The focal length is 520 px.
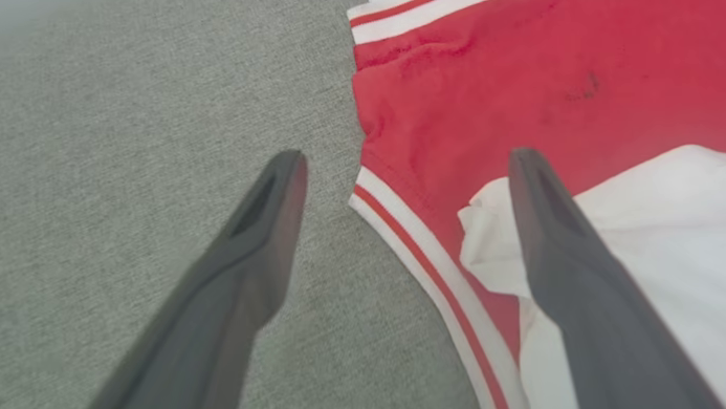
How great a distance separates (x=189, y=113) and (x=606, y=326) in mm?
213

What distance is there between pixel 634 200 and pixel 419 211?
0.08 m

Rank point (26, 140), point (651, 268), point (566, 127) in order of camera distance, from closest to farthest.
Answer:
point (651, 268), point (566, 127), point (26, 140)

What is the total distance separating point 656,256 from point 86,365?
201 millimetres

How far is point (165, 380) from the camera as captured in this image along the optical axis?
68 mm

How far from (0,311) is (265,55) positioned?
148 mm

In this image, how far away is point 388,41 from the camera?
0.23 metres

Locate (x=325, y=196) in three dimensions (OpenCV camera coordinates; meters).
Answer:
(-0.014, -0.004, 0.210)

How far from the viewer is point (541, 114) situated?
0.21 m

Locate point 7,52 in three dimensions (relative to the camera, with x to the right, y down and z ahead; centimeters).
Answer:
(-19.2, -8.2, 28.9)

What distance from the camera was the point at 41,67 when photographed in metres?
0.28

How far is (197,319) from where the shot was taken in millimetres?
75

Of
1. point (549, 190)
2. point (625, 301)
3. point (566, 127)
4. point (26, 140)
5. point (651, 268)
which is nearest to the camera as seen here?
point (625, 301)

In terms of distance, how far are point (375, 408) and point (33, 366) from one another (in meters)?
0.12

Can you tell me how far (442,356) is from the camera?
0.590ft

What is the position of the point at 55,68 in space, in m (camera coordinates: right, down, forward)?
(-0.158, -0.070, 0.275)

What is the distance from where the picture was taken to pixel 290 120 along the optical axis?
0.23 metres

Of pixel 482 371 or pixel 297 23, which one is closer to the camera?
pixel 482 371

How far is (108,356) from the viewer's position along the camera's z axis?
20.1 cm

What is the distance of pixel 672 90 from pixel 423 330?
14.4 centimetres

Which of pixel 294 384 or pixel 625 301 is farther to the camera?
pixel 294 384

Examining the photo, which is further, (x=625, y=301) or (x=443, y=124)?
(x=443, y=124)

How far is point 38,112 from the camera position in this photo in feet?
0.85
